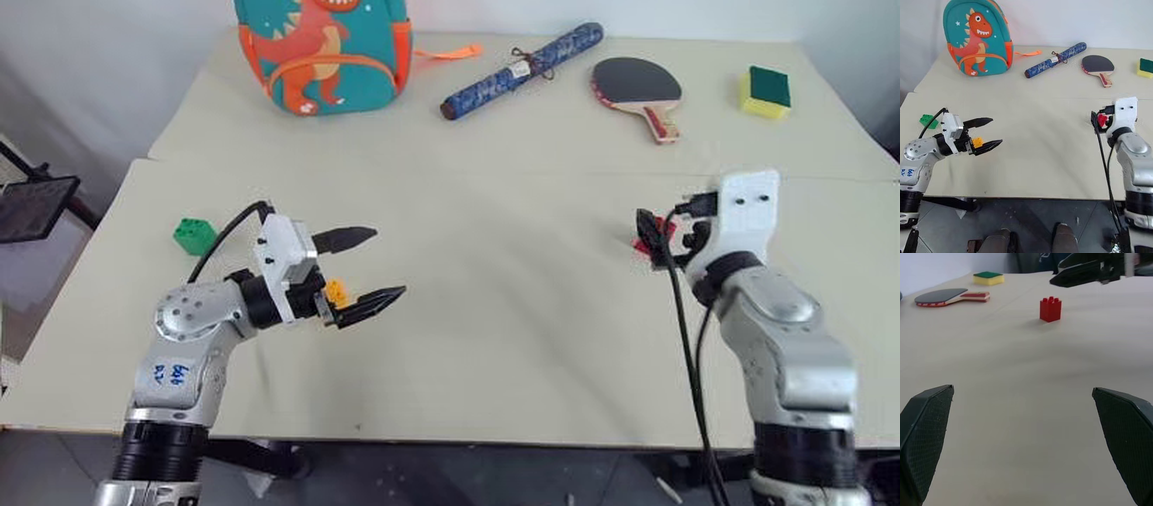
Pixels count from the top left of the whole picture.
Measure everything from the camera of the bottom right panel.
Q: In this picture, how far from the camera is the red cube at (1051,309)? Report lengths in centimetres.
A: 40.5 centimetres or so.
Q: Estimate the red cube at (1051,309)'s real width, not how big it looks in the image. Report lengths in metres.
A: My estimate is 0.042 metres.
